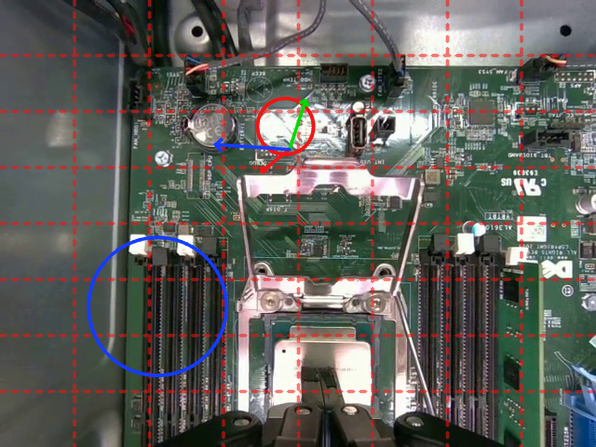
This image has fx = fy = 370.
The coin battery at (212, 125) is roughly 2.3 centimetres across.
